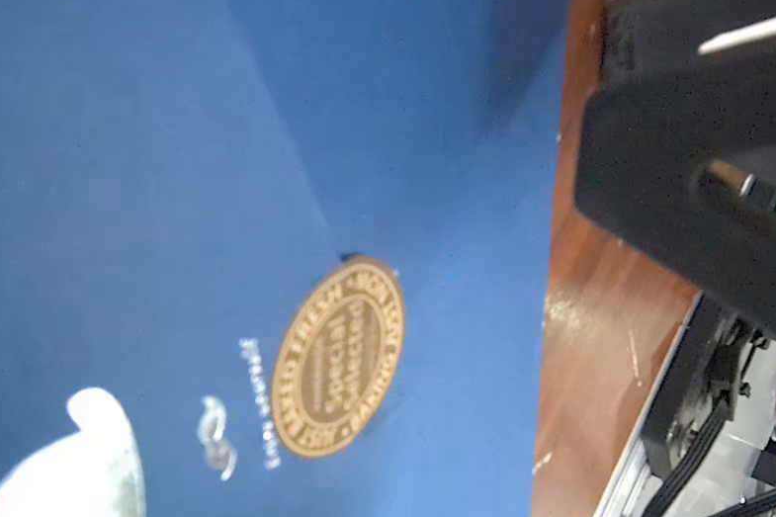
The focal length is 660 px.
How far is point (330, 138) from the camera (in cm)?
7.6
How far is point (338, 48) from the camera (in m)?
0.07
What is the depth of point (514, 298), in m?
0.13
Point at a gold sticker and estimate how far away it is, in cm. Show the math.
Position in the image: (338, 359)
Endpoints: (299, 456), (377, 260)
Span in pixels = √((377 − 299)² + (456 − 260)²) = 211 px
True span ≈ 2.7 cm
Distance from the camera = focal length × true span / span in pixels = 660 × 2.7 / 211 = 8.4 cm
